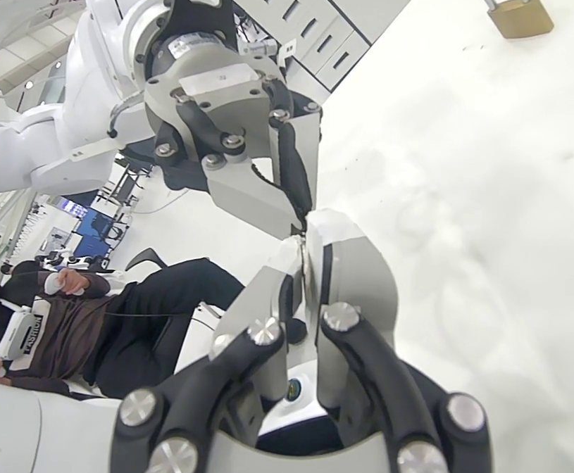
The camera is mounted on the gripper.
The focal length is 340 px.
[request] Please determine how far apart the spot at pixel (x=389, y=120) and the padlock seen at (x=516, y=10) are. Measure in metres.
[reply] My estimate is 0.152 m.
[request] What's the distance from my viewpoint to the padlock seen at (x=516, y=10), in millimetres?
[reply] Looks like 264 mm.
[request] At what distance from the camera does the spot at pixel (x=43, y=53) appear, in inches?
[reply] The spot at pixel (x=43, y=53) sits about 202.8 in away.
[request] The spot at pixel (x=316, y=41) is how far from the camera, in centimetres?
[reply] Maybe 216.9 cm.
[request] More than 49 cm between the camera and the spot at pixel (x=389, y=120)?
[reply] no
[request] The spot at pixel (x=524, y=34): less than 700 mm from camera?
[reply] yes
